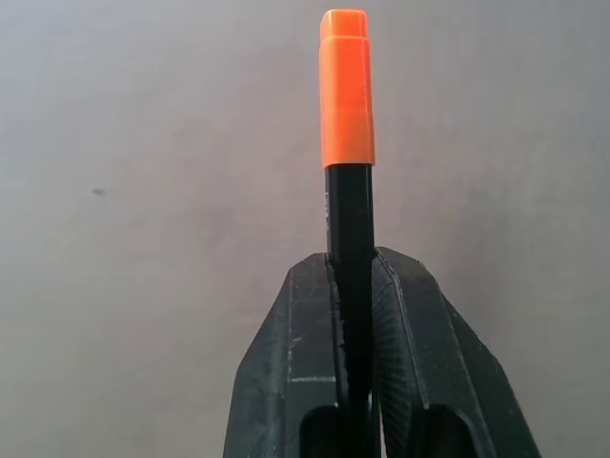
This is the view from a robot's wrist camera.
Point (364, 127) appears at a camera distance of 9.8 cm.
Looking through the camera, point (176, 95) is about 15.2 cm away.
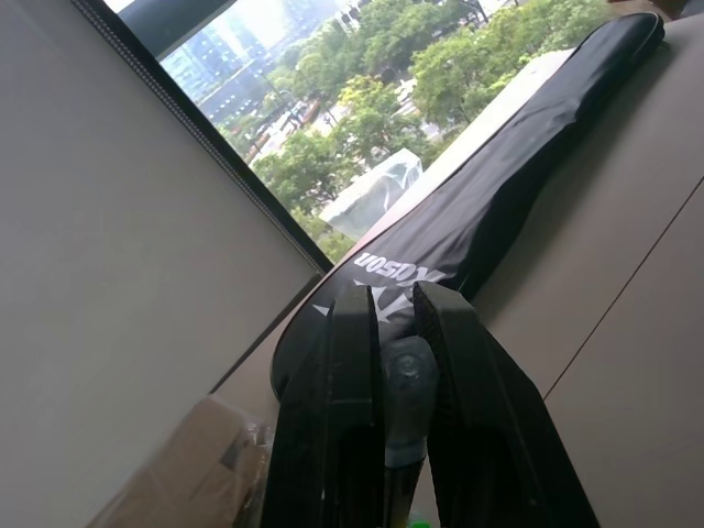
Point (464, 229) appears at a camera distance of 35.4 cm.
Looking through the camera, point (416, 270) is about 37.0 cm away.
